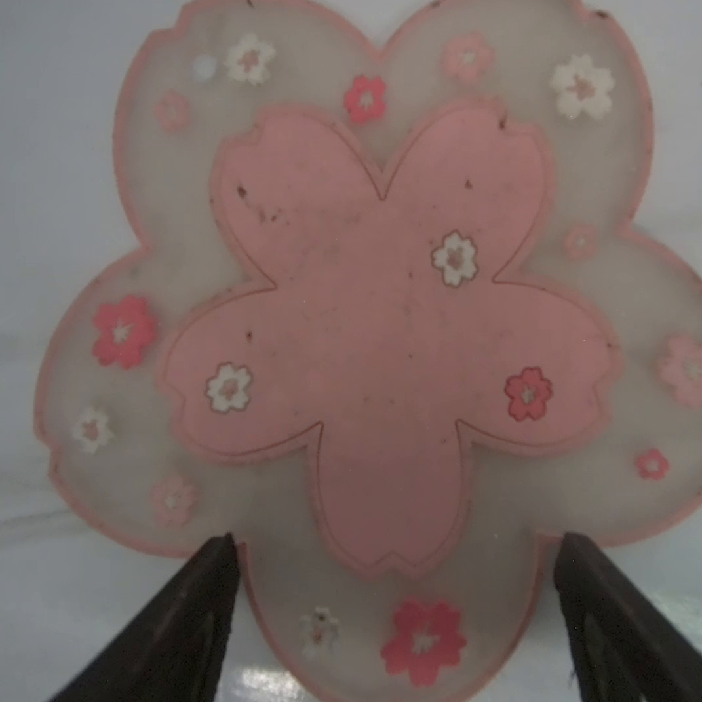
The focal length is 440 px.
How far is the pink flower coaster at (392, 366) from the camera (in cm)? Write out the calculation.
Physical size ≈ 15.5 cm
Edges: (108, 534), (646, 85)
Size in the image = √((646 − 108)² + (534 − 85)²) = 701 px
Distance = focal length × physical size / size in the image = 440 × 15.5 / 701 = 9.7 cm
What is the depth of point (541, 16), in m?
0.101
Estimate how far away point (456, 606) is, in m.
0.097
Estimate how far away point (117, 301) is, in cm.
10.0
